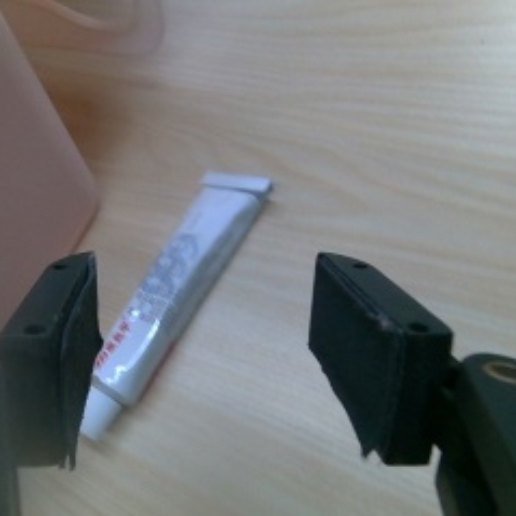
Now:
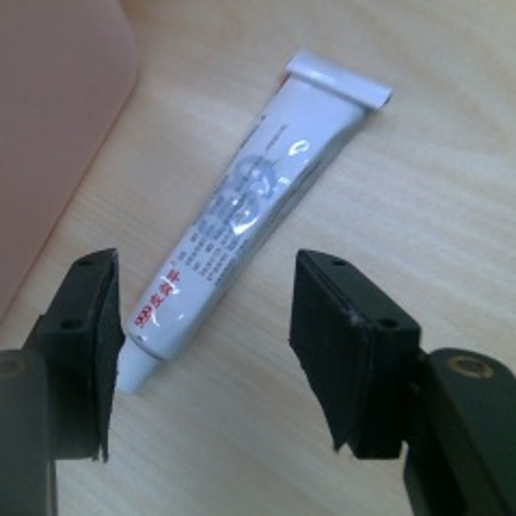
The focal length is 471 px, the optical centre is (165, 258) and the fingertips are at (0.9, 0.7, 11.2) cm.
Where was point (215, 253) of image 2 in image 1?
[157, 304]
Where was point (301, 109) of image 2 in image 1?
[211, 201]
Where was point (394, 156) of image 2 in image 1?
[289, 228]
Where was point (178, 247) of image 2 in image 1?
[127, 305]
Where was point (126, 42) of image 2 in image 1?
[85, 176]
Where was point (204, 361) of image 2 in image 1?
[157, 410]
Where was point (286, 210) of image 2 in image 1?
[213, 273]
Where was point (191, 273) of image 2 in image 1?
[138, 322]
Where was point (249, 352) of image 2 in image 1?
[202, 398]
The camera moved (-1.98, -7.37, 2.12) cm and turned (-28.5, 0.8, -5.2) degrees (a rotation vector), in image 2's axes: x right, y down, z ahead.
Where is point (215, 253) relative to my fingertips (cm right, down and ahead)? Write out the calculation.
In image 1: (157, 304)
Lens distortion: small
Corrected for the turn = (157, 304) rotated by (28.5, -0.8, 5.2) degrees = (156, 58)
Shift in y = 58 - 253 = -195 px
Pixels from centre = 58 - 258 = -200 px
Depth = (focal length * move down - pixels from centre * move ahead) / shift = (471 * (-7.37) - (-200) * 2.12) / (-195) = (-3471.27 - (-424)) / (-195) = -3047.27 / (-195) = 15.6 cm
Right of the camera = (x - centre x) * depth / focal length = (215 - 165) * 15.6 / 471 = 1.7 cm
Down from the camera = (y - centre y) * depth / focal length = (253 - 258) * 15.6 / 471 = -0.2 cm
From the fingertips = (right, down, depth) - fingertips = (1.7, -0.2, 15.6) - (0.9, 0.7, 11.2) = (0.8, -0.9, 4.4) cm
Between the fingers? no
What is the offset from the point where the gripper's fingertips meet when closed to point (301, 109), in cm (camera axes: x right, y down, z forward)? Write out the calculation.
In image 1: (211, 201)
Lens distortion: small
Corrected for the turn = (211, 201) rotated by (28.5, -0.8, 5.2) degrees = (232, -70)
Shift in y = -70 - 109 = -179 px
Pixels from centre = -70 - 258 = -328 px
Depth = (focal length * move down - pixels from centre * move ahead) / shift = (471 * (-7.37) - (-328) * 2.12) / (-179) = (-3471.27 - (-695.36)) / (-179) = -2775.91 / (-179) = 15.5 cm
Right of the camera = (x - centre x) * depth / focal length = (301 - 165) * 15.5 / 471 = 4.5 cm
Down from the camera = (y - centre y) * depth / focal length = (109 - 258) * 15.5 / 471 = -4.9 cm
From the fingertips = (right, down, depth) - fingertips = (4.5, -4.9, 15.5) - (0.9, 0.7, 11.2) = (3.6, -5.6, 4.3) cm
Between the fingers? no
